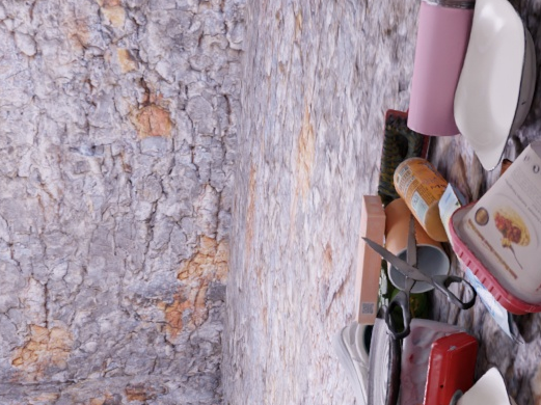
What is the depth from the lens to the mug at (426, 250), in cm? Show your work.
Opposite edges: (385, 206), (448, 276)
Real size parallel to the image plane ≈ 12.3 cm
Size in the image = √((448 − 385)² + (276 − 206)²) = 94 px
Focal length ≈ 950 px
Depth = focal length × real size ÷ size in the image = 950 × 12.3 ÷ 94 = 124.3 cm
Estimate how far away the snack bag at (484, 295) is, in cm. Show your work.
Opposite edges: (446, 185), (513, 340)
Real size parallel to the image plane ≈ 18.2 cm
Size in the image = √((513 − 446)² + (340 − 185)²) = 169 px
Depth = focal length × real size ÷ size in the image = 950 × 18.2 ÷ 169 = 102.3 cm
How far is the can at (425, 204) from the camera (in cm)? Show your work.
Opposite edges: (397, 166), (450, 240)
Real size parallel to the image plane ≈ 11.3 cm
Size in the image = √((450 − 397)² + (240 − 166)²) = 91 px
Depth = focal length × real size ÷ size in the image = 950 × 11.3 ÷ 91 = 118.0 cm
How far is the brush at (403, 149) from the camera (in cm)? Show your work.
Opposite edges: (394, 109), (384, 204)
Real size parallel to the image plane ≈ 12.8 cm
Size in the image = √((394 − 384)² + (204 − 109)²) = 96 px
Depth = focal length × real size ÷ size in the image = 950 × 12.8 ÷ 96 = 126.7 cm
